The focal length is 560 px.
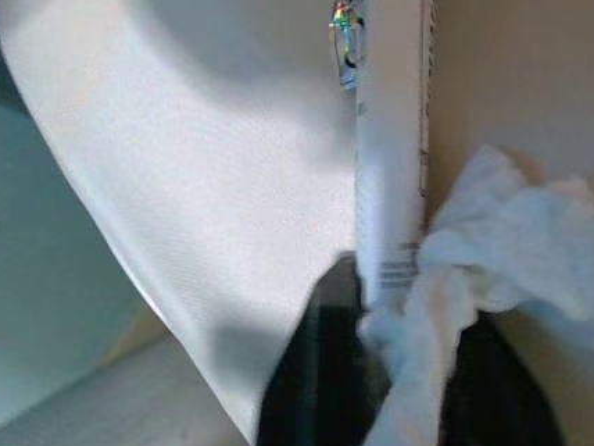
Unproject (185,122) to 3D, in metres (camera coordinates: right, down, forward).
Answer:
(-0.026, -0.024, 0.134)

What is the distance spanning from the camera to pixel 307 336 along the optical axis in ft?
0.245

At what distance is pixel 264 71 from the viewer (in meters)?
0.122

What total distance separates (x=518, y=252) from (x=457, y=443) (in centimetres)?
2.5

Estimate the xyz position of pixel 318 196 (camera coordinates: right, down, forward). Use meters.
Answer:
(0.004, -0.005, 0.113)

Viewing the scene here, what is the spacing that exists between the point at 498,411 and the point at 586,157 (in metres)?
0.041

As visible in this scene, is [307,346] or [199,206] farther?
[199,206]

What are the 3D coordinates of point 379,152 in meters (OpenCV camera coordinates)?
(0.012, -0.010, 0.080)

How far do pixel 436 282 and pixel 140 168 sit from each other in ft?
0.300

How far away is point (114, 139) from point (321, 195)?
0.213 ft

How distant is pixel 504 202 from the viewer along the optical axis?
0.077m

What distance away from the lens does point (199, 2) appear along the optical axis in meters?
0.135

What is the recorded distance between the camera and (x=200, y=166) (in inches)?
5.14

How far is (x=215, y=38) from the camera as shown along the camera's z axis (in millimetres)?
131

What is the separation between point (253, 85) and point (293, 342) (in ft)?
0.219

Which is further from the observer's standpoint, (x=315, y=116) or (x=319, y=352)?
(x=315, y=116)

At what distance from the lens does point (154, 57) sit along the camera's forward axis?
0.143m

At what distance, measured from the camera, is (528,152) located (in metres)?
0.087

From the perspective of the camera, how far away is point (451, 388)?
6.9 cm
